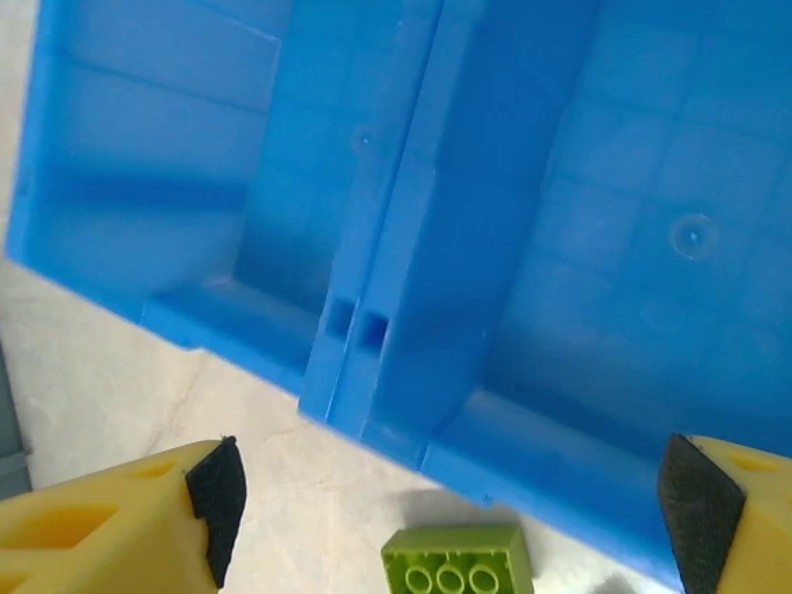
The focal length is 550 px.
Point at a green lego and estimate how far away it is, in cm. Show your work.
Pixel: (459, 559)
Edges: (382, 558), (528, 558)
Apparent size = 528 − 382 = 146 px
Actual size ≈ 6.7 cm
Depth = focal length × actual size / apparent size = 550 × 6.7 / 146 = 25.2 cm
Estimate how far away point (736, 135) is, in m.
0.207
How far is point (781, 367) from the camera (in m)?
0.207
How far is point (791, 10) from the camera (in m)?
0.198
